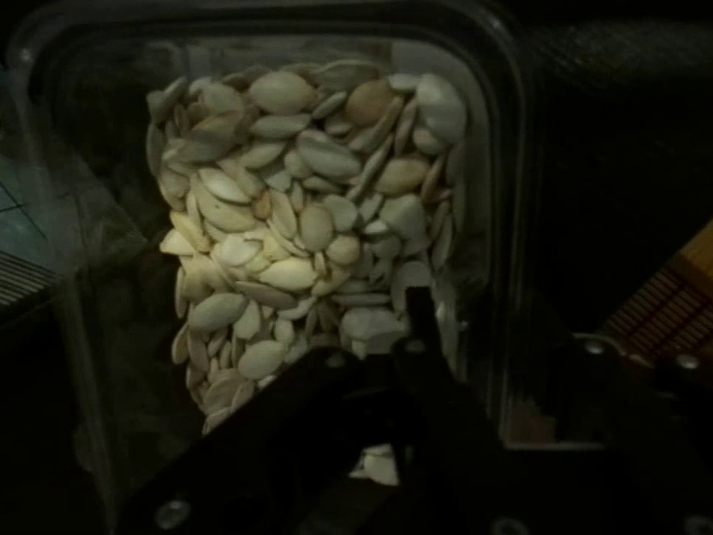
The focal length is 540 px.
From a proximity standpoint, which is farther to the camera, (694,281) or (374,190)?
(694,281)

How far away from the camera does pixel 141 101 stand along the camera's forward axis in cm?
17.6

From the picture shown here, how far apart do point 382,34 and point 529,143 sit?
54 millimetres

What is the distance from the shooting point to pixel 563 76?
17.7 cm

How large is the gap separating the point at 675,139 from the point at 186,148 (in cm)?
15.8

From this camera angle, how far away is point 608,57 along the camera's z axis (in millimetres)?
173

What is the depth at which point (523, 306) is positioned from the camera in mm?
160

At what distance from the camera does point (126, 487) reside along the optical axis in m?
0.200

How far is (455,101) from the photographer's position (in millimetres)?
157

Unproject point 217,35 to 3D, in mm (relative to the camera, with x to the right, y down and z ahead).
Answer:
(-42, -70, 166)

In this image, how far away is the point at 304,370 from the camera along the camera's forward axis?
11.7 centimetres

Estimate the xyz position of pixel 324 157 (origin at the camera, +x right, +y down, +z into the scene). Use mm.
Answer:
(-10, -34, 166)

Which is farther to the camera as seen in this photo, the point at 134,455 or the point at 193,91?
the point at 134,455

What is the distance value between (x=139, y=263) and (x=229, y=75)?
7.5 cm

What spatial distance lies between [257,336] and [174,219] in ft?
0.166

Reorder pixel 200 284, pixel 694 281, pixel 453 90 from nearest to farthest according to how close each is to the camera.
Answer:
1. pixel 453 90
2. pixel 200 284
3. pixel 694 281

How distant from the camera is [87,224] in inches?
7.37

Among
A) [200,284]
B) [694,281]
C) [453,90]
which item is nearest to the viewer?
[453,90]

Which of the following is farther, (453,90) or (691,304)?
(691,304)

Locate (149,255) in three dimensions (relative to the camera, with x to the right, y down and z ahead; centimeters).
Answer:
(-7.4, -0.4, 19.8)

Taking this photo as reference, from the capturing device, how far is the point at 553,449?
0.097 meters

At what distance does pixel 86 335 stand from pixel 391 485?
0.397 ft
